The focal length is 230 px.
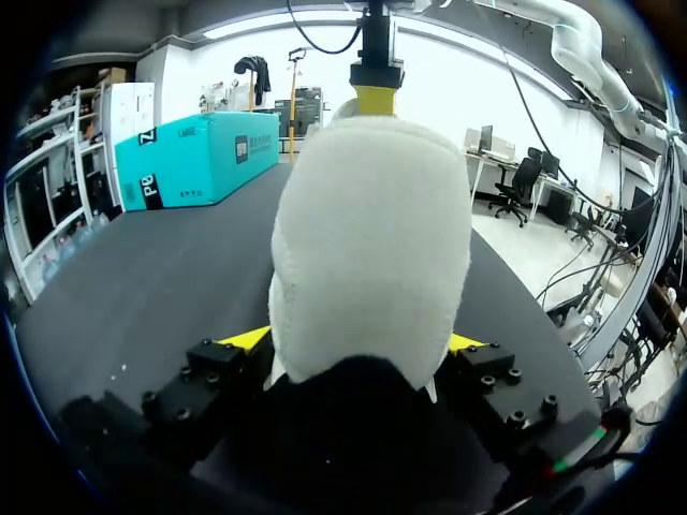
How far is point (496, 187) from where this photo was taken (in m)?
2.598

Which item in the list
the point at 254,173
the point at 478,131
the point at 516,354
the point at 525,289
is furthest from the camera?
the point at 478,131

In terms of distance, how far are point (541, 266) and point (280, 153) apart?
348.7 cm

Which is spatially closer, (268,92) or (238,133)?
(238,133)

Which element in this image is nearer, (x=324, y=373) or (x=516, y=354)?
(x=324, y=373)

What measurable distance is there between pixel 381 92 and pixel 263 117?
1.627ft

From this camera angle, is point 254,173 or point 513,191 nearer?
point 254,173

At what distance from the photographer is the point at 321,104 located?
228.1 centimetres

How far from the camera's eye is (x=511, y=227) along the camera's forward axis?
229.6cm

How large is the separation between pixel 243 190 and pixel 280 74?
9.032ft

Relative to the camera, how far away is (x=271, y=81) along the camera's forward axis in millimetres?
2089

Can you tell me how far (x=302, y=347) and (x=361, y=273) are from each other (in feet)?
0.095

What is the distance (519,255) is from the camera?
1723 mm

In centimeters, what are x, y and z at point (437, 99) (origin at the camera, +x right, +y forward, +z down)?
(122.2, 241.4, -210.8)

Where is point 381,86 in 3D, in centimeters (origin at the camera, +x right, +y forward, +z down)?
(1.9, 10.2, -9.4)

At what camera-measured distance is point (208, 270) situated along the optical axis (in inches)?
7.13

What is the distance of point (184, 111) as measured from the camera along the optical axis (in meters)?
2.175

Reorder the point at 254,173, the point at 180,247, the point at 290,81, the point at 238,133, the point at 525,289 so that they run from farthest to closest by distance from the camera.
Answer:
1. the point at 290,81
2. the point at 254,173
3. the point at 238,133
4. the point at 180,247
5. the point at 525,289

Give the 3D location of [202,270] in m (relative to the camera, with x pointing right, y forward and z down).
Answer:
(-0.137, 0.181, 0.017)

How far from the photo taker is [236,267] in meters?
0.189

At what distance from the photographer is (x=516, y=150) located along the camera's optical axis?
2713 millimetres

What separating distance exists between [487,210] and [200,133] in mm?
3312

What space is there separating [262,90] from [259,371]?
2.771 meters
